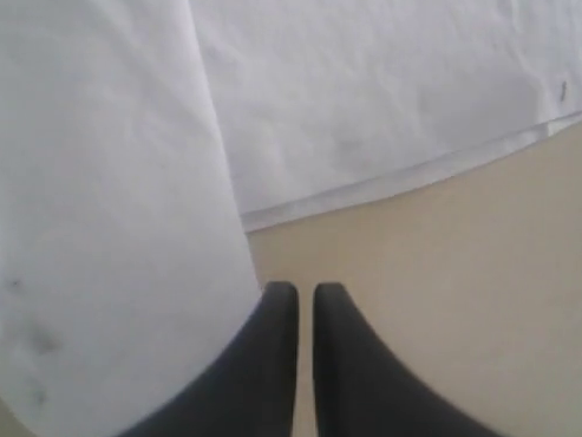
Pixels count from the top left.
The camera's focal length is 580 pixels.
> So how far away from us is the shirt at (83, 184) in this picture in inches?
Estimated at 7.2 inches.
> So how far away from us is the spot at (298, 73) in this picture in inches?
Estimated at 8.2 inches.
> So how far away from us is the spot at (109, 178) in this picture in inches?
Estimated at 7.3 inches.
